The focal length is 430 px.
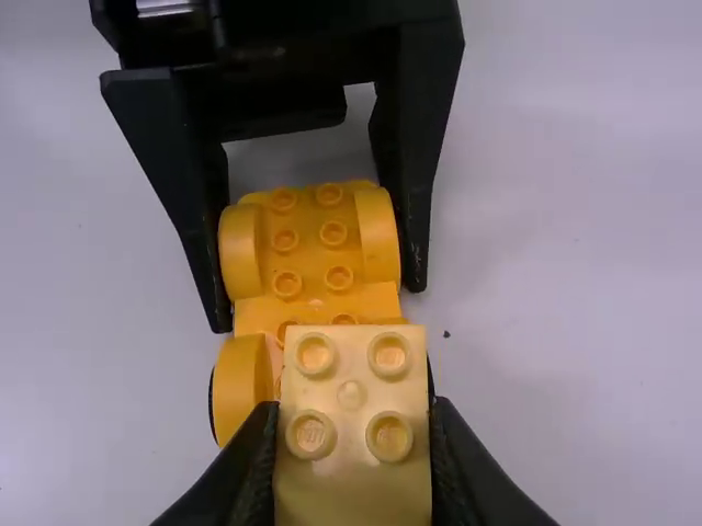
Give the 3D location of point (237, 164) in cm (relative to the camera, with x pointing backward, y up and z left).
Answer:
(-18.7, 4.5, 5.0)

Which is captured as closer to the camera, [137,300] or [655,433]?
[655,433]

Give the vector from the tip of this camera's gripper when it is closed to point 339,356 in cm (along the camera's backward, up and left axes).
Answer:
(0.0, 1.5, 0.4)

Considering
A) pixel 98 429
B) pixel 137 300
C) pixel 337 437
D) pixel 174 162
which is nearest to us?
pixel 337 437

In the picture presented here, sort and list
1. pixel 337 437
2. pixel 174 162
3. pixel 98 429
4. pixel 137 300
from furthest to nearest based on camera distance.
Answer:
pixel 137 300 → pixel 98 429 → pixel 174 162 → pixel 337 437

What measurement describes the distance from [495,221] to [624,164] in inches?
2.46

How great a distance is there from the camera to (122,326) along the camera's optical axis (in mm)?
155

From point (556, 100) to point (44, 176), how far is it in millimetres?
233

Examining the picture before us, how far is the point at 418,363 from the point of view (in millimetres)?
94

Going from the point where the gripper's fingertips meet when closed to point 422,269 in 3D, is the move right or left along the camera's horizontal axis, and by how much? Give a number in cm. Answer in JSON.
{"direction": "right", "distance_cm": 2.2}

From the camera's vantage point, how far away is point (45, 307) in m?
0.160

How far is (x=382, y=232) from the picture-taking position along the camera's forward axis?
12.9 cm

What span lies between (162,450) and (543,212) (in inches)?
6.26

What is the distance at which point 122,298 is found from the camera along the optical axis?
160 millimetres

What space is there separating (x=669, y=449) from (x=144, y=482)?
15.8cm

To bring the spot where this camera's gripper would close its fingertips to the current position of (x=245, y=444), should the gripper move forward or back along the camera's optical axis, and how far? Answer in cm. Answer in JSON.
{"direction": "back", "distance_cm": 2.3}

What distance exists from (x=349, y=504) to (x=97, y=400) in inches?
4.06

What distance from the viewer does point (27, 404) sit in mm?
144

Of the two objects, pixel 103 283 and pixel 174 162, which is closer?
pixel 174 162

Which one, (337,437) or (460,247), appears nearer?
(337,437)

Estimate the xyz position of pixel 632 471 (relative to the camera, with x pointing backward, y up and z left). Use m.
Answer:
(-0.124, -0.059, -0.082)

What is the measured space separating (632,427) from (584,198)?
0.086m

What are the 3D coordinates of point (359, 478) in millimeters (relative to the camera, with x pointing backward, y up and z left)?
(-85, -42, -1)

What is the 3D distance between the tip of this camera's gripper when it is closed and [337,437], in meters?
0.008

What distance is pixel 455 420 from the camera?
0.081m

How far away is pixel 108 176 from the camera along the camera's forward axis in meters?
0.188

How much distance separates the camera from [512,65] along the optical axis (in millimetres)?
206
